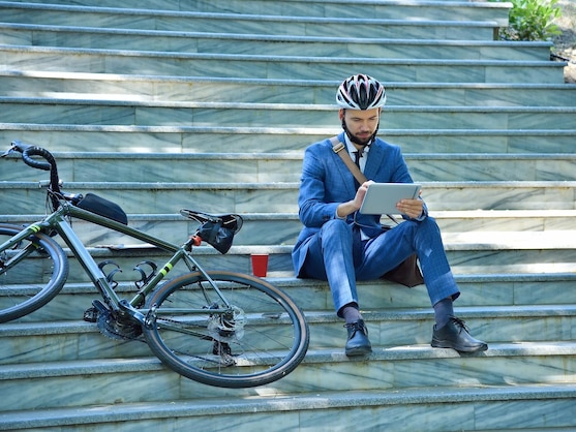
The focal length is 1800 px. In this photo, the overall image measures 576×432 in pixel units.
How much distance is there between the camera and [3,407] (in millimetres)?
7831

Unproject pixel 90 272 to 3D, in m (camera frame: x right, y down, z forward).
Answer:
(-0.91, 0.26, 8.28)

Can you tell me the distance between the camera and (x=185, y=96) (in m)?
13.0

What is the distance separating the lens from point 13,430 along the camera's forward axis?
24.4ft

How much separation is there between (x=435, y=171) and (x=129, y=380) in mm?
4445

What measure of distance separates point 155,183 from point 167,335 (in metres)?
2.30

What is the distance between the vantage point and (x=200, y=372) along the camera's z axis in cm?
806

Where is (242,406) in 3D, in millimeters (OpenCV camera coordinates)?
(-200, 837, 7906)

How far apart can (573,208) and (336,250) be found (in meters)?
3.46

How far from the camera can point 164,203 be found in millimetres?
10836

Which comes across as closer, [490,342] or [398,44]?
[490,342]

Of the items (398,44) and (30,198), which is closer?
(30,198)

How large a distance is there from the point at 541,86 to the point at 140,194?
4.34m

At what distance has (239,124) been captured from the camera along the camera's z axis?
1263 centimetres

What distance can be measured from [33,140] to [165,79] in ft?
5.76

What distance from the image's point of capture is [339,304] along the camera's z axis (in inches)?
340

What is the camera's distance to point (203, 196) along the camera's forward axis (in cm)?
1098

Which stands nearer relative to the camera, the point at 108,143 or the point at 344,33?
the point at 108,143

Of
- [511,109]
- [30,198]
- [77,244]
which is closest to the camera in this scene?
[77,244]

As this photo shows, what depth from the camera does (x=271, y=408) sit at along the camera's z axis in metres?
7.97

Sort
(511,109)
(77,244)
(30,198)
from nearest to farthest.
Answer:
(77,244)
(30,198)
(511,109)

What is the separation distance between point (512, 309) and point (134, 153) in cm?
290

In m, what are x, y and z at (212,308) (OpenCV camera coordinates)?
(-0.36, 0.44, 8.50)
